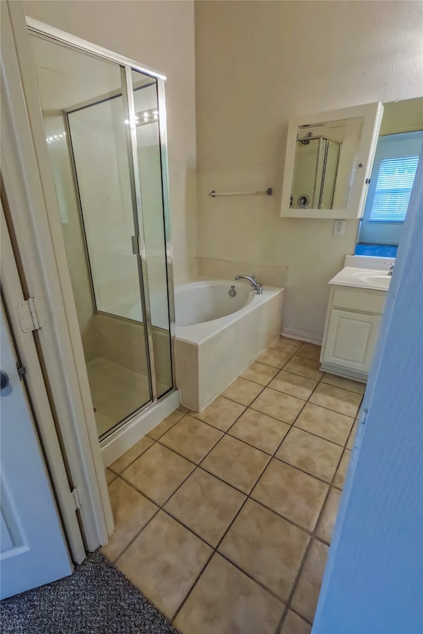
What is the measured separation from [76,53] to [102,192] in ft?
2.54

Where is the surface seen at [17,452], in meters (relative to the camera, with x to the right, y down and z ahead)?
(-0.57, 0.40, 0.85)

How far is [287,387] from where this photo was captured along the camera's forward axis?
2.18 metres

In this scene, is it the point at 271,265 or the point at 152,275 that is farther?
the point at 271,265

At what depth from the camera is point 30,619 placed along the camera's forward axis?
3.15ft

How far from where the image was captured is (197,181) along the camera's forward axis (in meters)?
2.99

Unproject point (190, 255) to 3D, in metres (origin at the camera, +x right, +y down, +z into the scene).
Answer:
(-0.23, -0.67, 3.13)

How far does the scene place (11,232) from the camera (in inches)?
29.8

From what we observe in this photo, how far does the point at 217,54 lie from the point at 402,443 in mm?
3257

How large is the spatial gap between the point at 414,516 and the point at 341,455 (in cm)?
130

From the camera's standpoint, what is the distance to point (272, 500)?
136cm

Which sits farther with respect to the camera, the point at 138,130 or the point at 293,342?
the point at 293,342

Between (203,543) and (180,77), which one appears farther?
(180,77)

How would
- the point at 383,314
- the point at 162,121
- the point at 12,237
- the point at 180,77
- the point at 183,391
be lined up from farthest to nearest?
1. the point at 180,77
2. the point at 183,391
3. the point at 162,121
4. the point at 12,237
5. the point at 383,314

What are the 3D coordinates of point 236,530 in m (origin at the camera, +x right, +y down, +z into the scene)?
(0.11, 0.91, 1.23)

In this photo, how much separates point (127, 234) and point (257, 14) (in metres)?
2.08

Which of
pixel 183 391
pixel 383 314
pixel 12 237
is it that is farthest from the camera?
pixel 183 391

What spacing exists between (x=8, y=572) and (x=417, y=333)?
1386 mm

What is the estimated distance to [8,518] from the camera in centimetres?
90

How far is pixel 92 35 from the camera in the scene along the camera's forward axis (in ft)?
5.98

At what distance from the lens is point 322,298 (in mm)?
2676

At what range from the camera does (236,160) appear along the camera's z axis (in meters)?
2.72

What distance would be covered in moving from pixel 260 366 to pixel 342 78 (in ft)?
7.45
